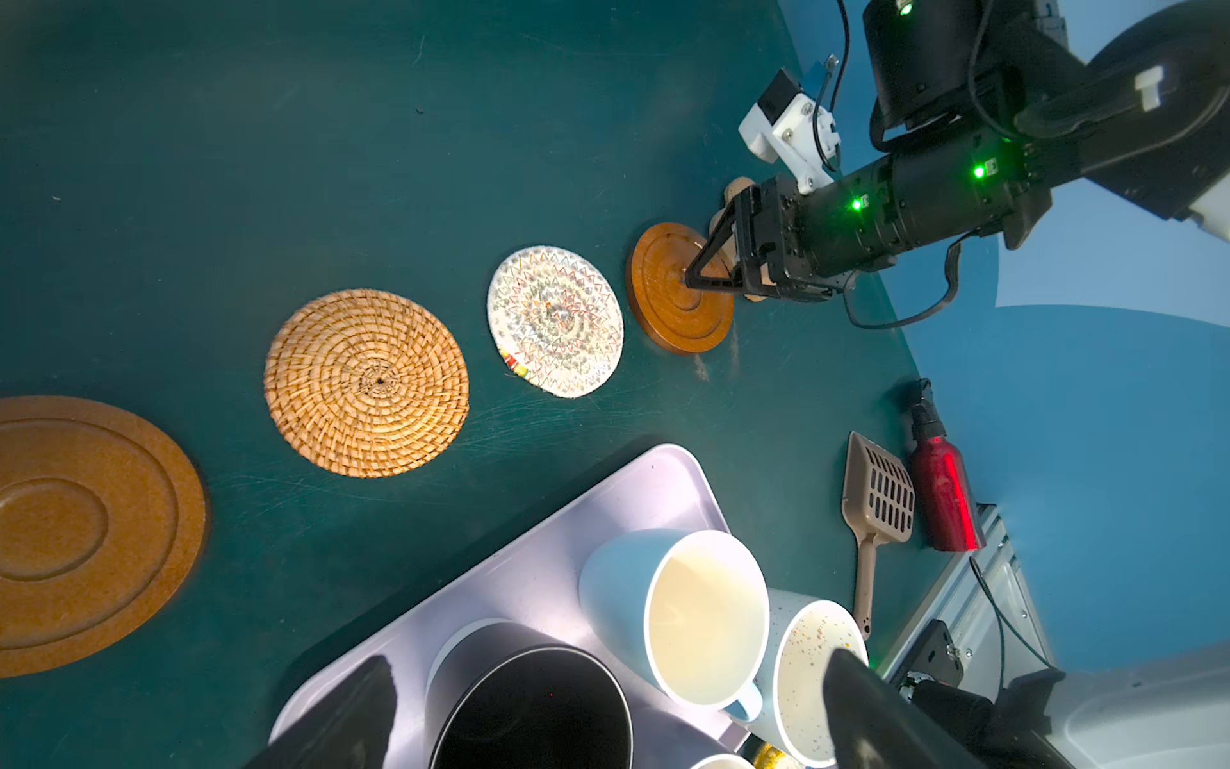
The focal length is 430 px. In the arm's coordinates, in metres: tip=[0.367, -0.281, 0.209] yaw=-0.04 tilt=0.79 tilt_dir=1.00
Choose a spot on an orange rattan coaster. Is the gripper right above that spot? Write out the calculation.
Orange rattan coaster: at (366, 383)
Spot straight below the gripper: (457, 571)
Gap right in the image ≈ -0.059 m
Gap up in the image ≈ 0.103 m
Image right, in the arm's axes = (cos(yaw), sin(yaw)) = (cos(-0.04), sin(-0.04)) = (0.999, -0.040)
Image up, in the arm's axes = (-sin(yaw), cos(yaw)) = (0.040, 0.999)
Move = gap right · image right + gap up · image up = -0.059 · (0.999, -0.040) + 0.103 · (0.040, 0.999) = (-0.055, 0.105) m
New position = tip + move = (0.367, -0.281) + (-0.055, 0.105) = (0.312, -0.176) m
Length of the move = √((-0.055)² + 0.105²) = 0.119 m
Lined up (within 0.02 m)? 0.119 ≥ 0.02, so no
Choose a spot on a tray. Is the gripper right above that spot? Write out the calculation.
Tray: at (532, 553)
Spot straight below the gripper: (457, 571)
Gap right in the image ≈ 0.046 m
Gap up in the image ≈ 0.009 m
Image right, in the arm's axes = (cos(yaw), sin(yaw)) = (cos(-0.04), sin(-0.04)) = (0.999, -0.040)
Image up, in the arm's axes = (-sin(yaw), cos(yaw)) = (0.040, 0.999)
Move = gap right · image right + gap up · image up = 0.046 · (0.999, -0.040) + 0.009 · (0.040, 0.999) = (0.046, 0.007) m
New position = tip + move = (0.367, -0.281) + (0.046, 0.007) = (0.413, -0.274) m
Length of the move = √(0.046² + 0.007²) = 0.047 m
Lined up (within 0.02 m)? 0.047 ≥ 0.02, so no
